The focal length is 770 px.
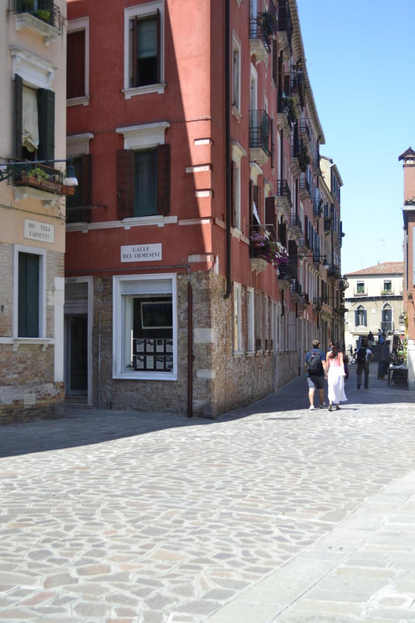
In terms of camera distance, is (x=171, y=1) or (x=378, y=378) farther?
(x=378, y=378)

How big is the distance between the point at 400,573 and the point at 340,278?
2606 inches

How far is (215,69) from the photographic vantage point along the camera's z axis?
18703mm

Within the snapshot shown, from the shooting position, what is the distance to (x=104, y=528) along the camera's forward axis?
6.57 m

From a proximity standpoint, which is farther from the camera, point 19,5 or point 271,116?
point 271,116

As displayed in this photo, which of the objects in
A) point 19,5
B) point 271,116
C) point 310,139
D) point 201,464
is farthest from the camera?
point 310,139

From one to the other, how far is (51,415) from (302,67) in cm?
2915

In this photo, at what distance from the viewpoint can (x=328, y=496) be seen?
8164 mm

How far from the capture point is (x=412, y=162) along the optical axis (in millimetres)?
36688

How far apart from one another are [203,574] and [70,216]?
1560cm

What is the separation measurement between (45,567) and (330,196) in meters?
59.7

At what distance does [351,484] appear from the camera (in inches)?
351

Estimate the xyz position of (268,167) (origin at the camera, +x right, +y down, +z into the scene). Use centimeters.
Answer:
(216, -508, 2722)

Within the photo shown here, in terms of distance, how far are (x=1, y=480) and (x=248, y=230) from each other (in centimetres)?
1467

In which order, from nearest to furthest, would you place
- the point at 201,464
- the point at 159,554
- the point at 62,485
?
the point at 159,554
the point at 62,485
the point at 201,464

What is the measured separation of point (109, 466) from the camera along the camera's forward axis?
10242mm

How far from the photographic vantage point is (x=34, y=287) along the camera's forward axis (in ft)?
54.1

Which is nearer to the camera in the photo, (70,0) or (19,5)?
(19,5)

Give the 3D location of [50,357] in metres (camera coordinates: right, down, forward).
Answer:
(-3.40, 1.00, 16.72)

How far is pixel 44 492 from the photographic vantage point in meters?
8.20

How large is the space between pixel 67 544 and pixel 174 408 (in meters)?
12.4

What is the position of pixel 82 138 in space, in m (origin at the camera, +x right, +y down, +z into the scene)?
(-3.21, -4.41, 19.72)

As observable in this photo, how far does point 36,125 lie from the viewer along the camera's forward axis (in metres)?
16.6
